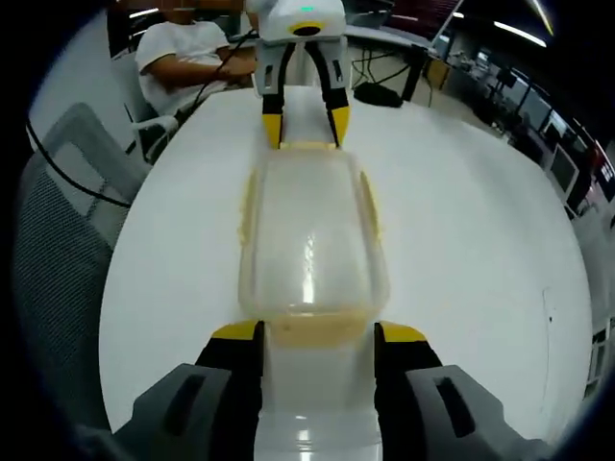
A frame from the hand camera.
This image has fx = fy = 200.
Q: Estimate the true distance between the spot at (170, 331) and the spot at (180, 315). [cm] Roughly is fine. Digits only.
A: 2
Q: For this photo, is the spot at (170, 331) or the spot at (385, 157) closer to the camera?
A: spot at (170, 331)
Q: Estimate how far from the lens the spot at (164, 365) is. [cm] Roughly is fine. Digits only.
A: 10
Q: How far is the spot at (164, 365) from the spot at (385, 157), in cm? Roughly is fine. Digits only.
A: 31
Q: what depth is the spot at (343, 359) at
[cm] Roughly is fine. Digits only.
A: 12
